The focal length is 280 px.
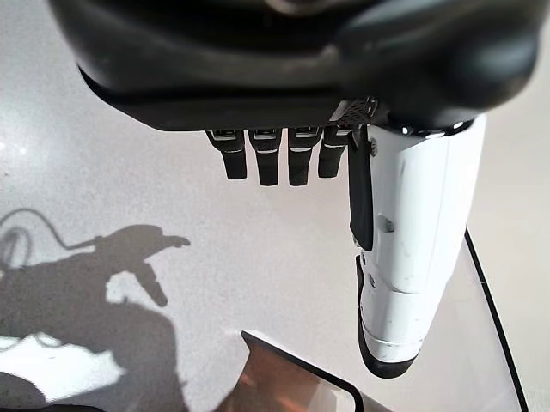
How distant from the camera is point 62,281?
1.551 feet

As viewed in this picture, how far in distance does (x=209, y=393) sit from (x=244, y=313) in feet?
0.53

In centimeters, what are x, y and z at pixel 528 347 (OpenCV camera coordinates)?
(112.0, 66.3, 128.5)

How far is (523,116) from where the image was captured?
54.75 inches

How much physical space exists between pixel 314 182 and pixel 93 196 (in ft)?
1.92

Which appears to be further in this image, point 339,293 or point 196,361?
point 339,293

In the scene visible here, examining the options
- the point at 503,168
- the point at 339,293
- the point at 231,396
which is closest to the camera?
the point at 231,396

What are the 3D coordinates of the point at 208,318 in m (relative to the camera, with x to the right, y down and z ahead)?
(-0.160, 0.244, 0.591)

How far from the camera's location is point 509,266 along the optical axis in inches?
54.52

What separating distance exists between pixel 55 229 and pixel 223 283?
330 mm

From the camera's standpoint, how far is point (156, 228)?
1.907 feet

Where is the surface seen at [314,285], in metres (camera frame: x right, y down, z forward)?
(0.082, 0.228, 0.775)

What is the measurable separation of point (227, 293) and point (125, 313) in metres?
0.20

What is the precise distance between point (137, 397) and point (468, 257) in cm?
150.6

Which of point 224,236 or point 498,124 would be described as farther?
point 498,124

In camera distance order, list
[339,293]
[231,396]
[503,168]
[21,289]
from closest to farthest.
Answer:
1. [21,289]
2. [231,396]
3. [339,293]
4. [503,168]

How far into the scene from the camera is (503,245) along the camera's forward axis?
4.647 feet

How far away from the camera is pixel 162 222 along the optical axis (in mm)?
591

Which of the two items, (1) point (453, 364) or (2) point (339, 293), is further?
(1) point (453, 364)

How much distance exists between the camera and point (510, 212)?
1409mm

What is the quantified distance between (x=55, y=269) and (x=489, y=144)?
1866mm

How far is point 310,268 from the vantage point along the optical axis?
0.78m

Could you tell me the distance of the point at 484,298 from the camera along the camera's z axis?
53.87 inches
